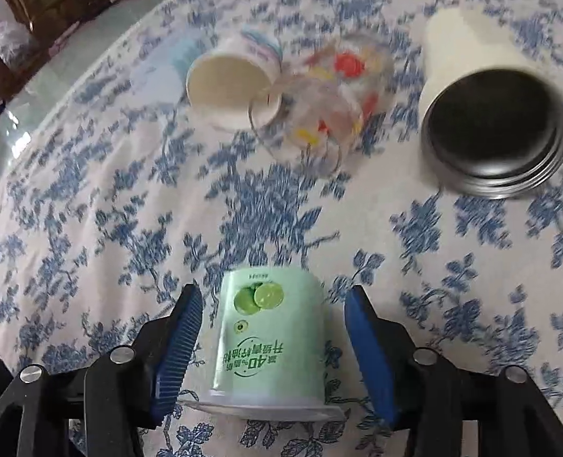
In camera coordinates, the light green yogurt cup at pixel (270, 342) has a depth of 11.4 centimeters.
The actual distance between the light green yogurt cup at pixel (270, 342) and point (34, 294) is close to 23.2 centimeters.
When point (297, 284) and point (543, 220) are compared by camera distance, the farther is point (543, 220).
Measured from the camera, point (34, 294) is 21.6 centimeters away.
